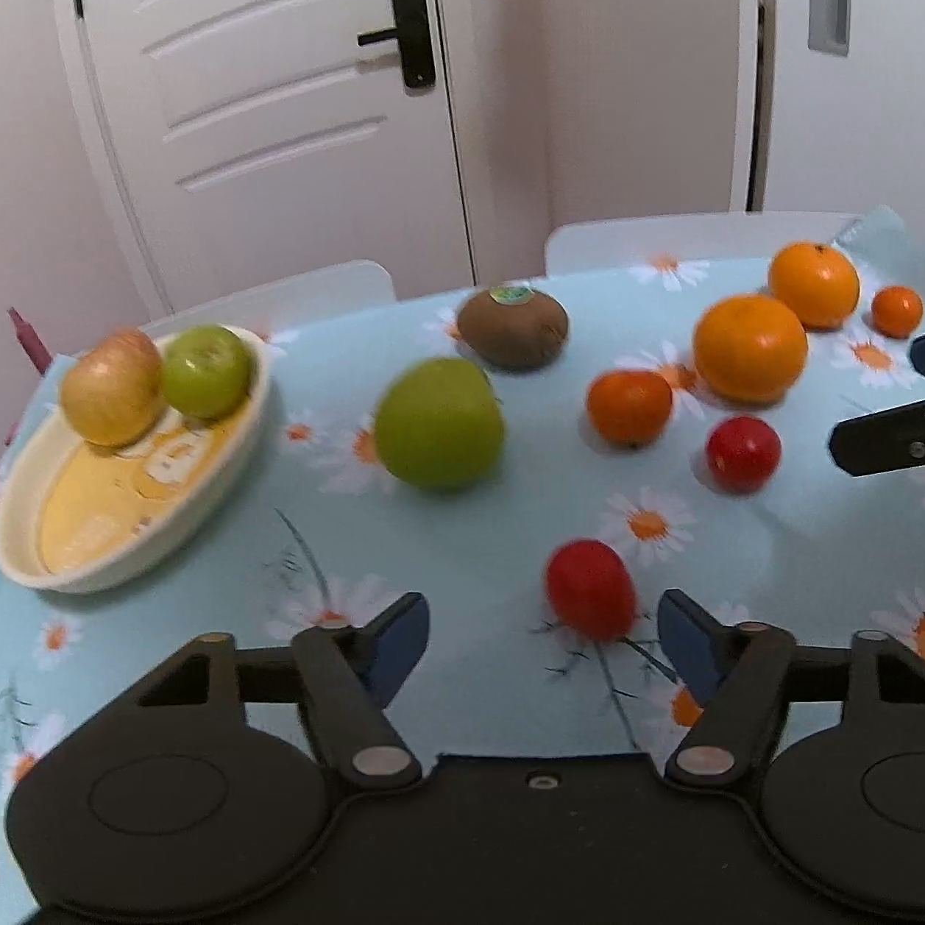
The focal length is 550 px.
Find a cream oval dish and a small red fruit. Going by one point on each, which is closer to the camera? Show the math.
Cream oval dish: pixel (87, 518), depth ≈ 22.8 cm
Small red fruit: pixel (586, 578), depth ≈ 16.9 cm
Depths: 16.9 < 22.8
Answer: small red fruit
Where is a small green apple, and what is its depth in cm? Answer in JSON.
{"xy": [205, 361], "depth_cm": 24.8}
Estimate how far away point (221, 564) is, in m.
0.213
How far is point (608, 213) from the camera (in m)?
0.766
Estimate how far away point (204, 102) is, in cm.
77.7
